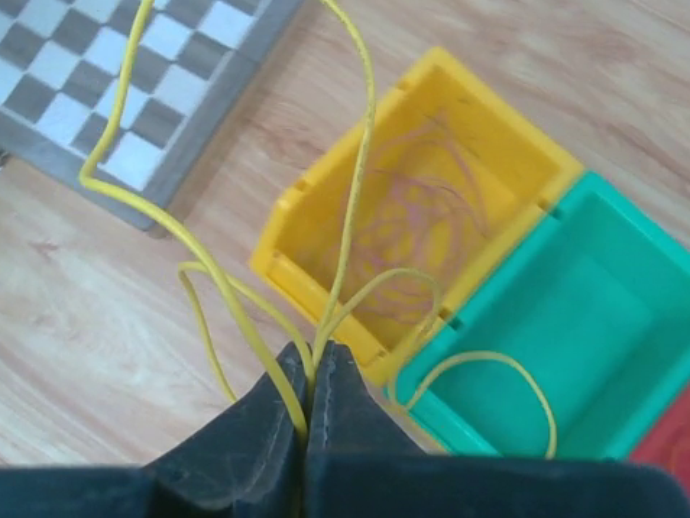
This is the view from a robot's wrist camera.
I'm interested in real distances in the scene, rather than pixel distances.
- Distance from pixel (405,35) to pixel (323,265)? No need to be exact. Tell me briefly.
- From pixel (323,265) to pixel (405,35) it is 19 centimeters.
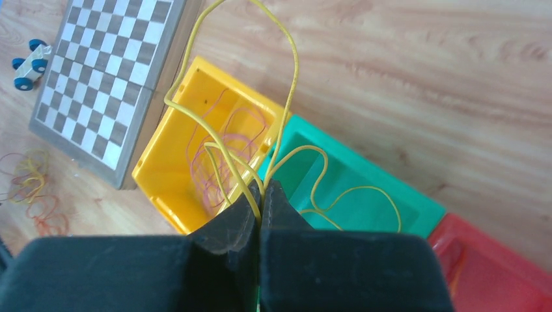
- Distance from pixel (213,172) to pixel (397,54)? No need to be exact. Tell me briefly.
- From pixel (397,54) to pixel (213,172) it is 23 centimeters.
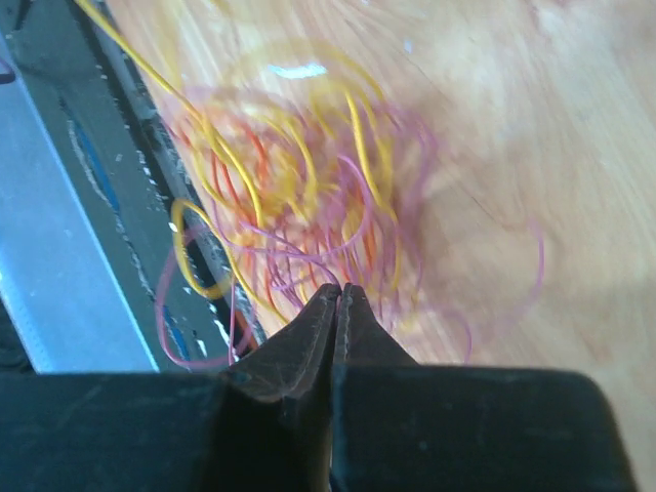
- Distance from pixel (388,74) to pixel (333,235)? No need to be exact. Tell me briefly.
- From pixel (333,235) to pixel (388,74) it is 7 centimeters.
